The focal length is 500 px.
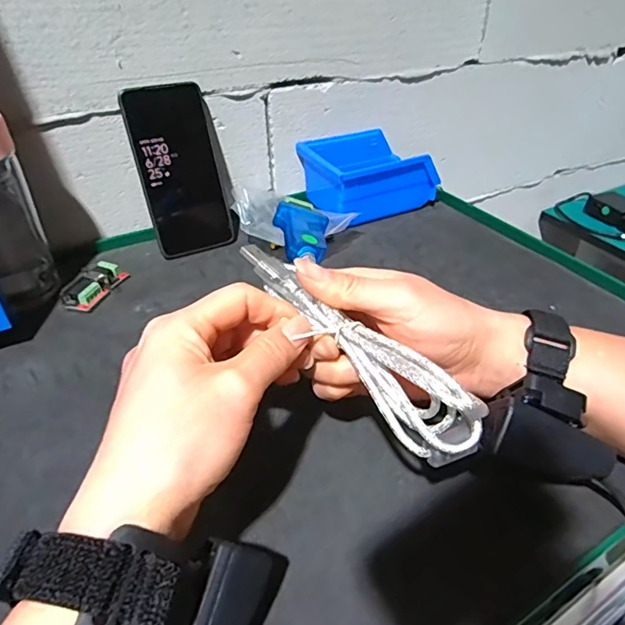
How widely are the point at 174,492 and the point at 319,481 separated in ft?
0.44

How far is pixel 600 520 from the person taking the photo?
27.8 cm

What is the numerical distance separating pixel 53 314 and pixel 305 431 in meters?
0.26

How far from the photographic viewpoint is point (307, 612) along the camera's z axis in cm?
24.6

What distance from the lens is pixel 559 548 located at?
10.54 inches

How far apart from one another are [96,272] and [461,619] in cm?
39.4

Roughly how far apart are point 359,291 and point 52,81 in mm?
359

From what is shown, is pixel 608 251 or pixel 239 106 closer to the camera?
pixel 239 106

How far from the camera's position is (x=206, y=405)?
0.20 metres

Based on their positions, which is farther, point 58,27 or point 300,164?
point 300,164

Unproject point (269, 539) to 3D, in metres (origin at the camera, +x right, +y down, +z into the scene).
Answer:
(-0.022, 0.121, 0.276)

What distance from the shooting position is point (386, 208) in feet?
1.87

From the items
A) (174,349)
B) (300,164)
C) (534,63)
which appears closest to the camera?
(174,349)

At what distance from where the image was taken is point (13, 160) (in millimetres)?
409

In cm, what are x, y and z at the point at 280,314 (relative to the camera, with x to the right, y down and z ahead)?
(-1.6, 0.1, 25.6)

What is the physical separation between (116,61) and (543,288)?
0.44m

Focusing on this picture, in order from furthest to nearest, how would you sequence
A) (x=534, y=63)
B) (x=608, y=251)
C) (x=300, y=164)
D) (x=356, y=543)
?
(x=608, y=251) → (x=534, y=63) → (x=300, y=164) → (x=356, y=543)

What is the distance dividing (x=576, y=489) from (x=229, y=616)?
20.6cm

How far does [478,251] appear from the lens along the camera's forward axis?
20.08 inches

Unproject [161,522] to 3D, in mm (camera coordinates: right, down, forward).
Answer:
(-54, 75, 187)

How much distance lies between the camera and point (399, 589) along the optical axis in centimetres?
25.3

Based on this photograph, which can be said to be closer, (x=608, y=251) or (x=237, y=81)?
(x=237, y=81)
